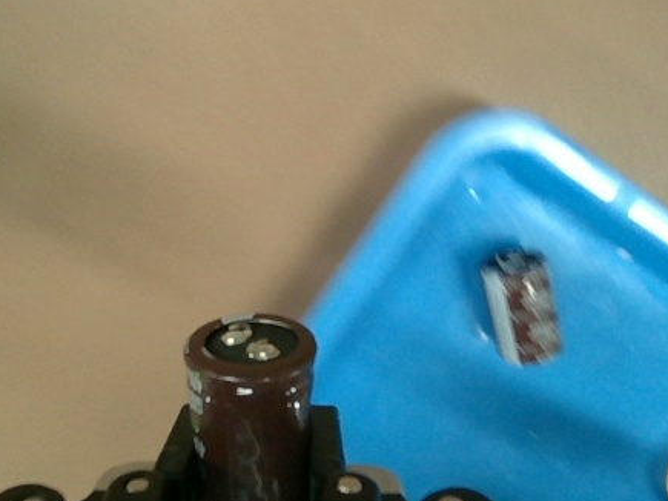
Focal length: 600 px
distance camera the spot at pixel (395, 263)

Roughly 28.9 cm.

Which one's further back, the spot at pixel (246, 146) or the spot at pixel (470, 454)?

It's the spot at pixel (470, 454).

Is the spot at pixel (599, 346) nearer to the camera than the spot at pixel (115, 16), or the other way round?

The spot at pixel (115, 16), it seems.

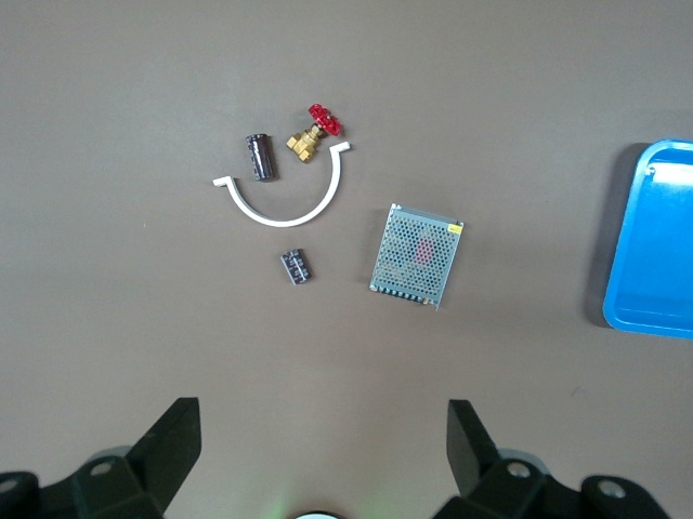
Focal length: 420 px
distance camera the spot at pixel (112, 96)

Roughly 59.8 cm.

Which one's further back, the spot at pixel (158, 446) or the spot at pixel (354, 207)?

It's the spot at pixel (354, 207).

